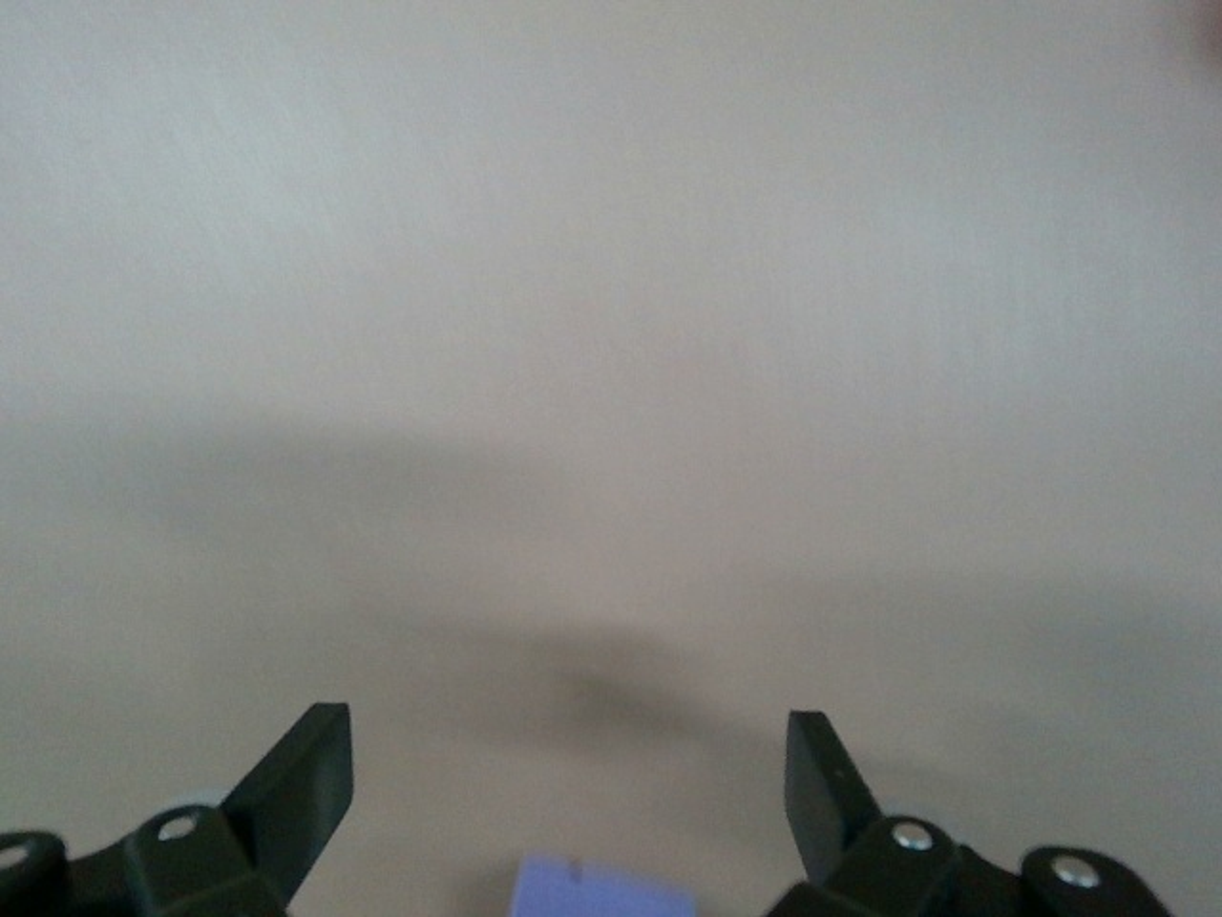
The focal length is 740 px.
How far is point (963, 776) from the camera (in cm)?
23.3
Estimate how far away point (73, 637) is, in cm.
25.0
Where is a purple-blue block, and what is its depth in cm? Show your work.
Pixel: (554, 887)
Endpoints: (516, 886), (671, 886)
Size in pixels = 671 − 516 = 155 px
Physical size ≈ 5.0 cm
Distance = focal length × physical size / size in pixels = 740 × 5.0 / 155 = 23.9 cm
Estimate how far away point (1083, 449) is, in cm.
21.9
